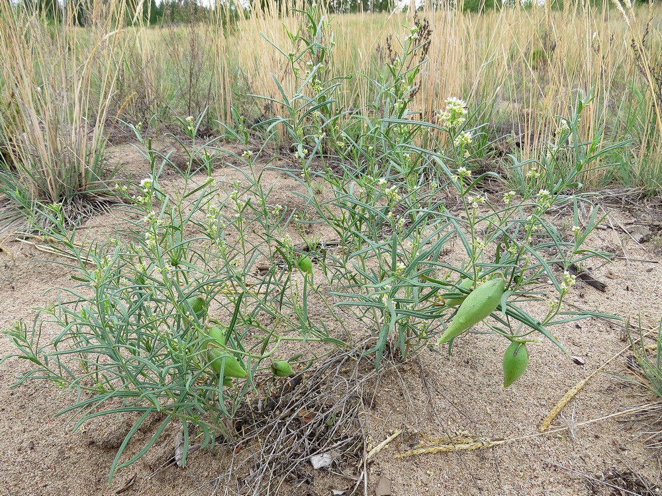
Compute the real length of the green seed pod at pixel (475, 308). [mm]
54 mm
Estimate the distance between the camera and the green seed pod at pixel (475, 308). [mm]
347 mm
